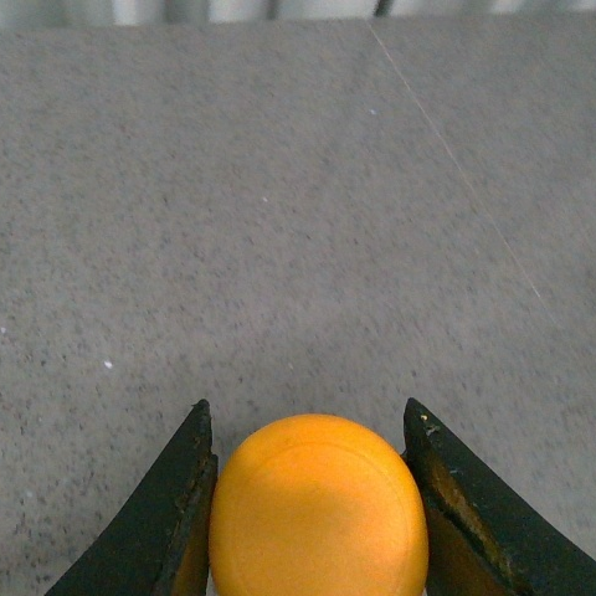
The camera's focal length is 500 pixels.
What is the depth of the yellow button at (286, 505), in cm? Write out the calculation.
Physical size: about 3.4 cm
Opposite edges: (212, 505), (421, 505)
Apparent size = 421 - 212 = 209 px
Distance = focal length * physical size / apparent size = 500 * 3.4 / 209 = 8.1 cm
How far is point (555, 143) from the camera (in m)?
0.41
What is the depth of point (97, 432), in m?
0.23
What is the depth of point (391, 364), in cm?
27.5
